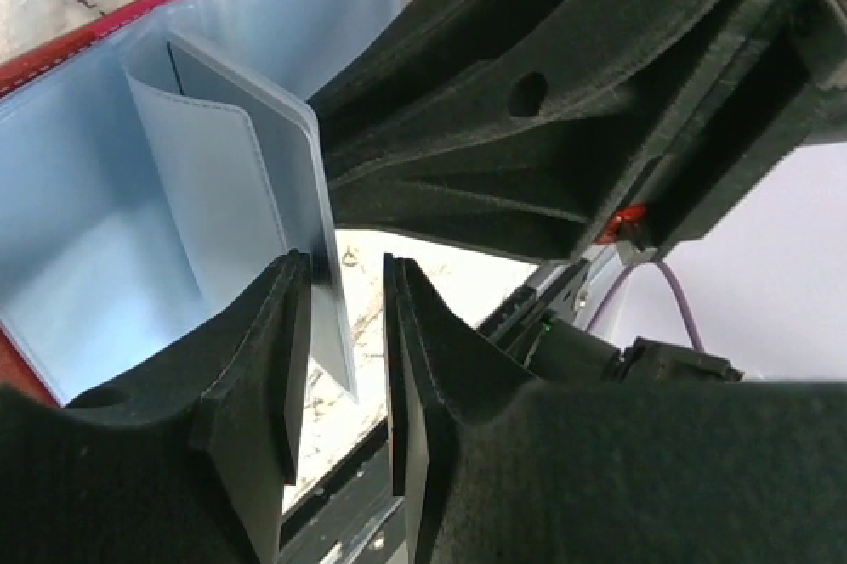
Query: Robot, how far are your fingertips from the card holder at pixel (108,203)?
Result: 5.6 centimeters
